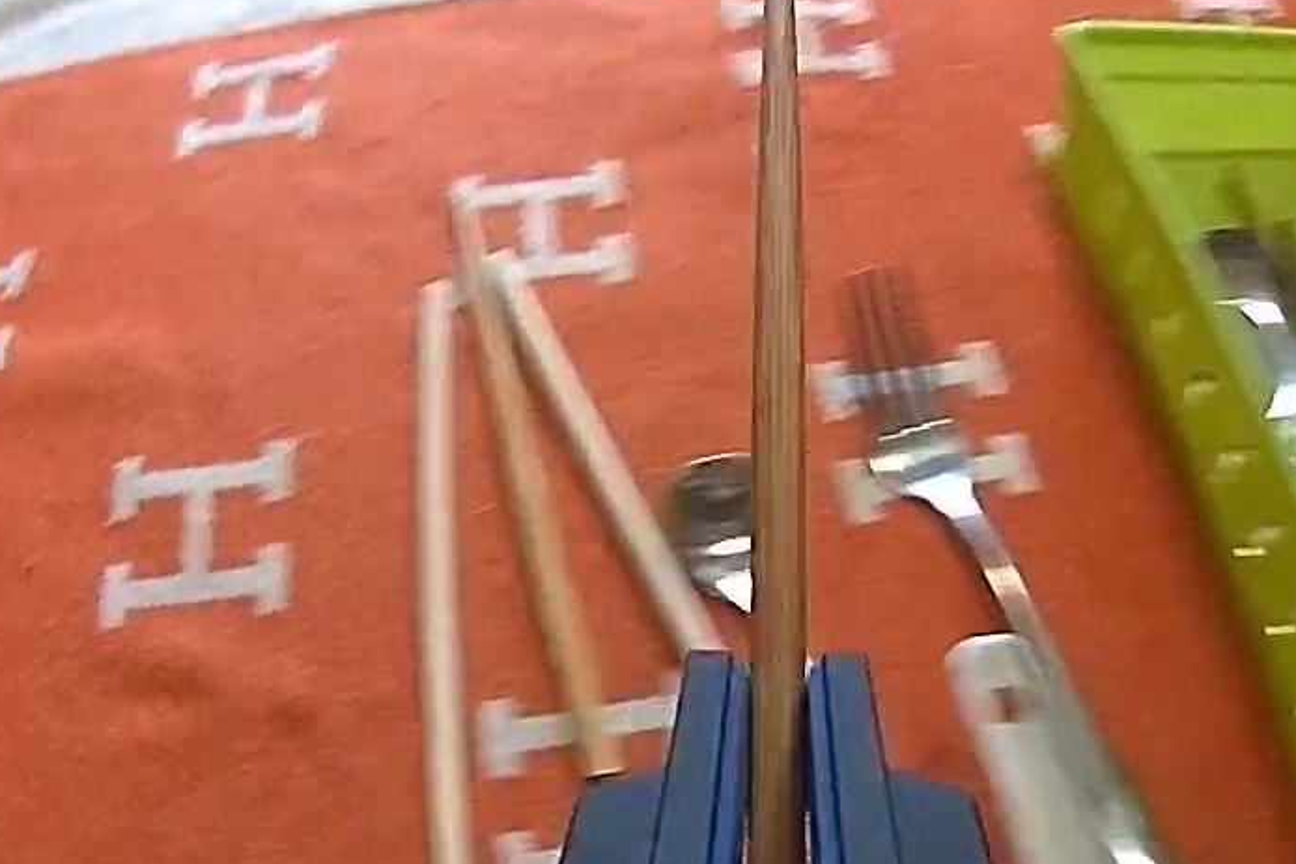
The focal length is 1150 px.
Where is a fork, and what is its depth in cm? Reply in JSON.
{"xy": [919, 458], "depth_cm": 27.3}
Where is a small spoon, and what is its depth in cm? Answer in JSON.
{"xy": [712, 491], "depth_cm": 25.1}
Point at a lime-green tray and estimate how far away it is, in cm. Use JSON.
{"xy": [1199, 129], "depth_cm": 34.1}
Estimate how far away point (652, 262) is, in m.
0.30
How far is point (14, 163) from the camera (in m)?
0.30
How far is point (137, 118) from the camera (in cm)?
31.6
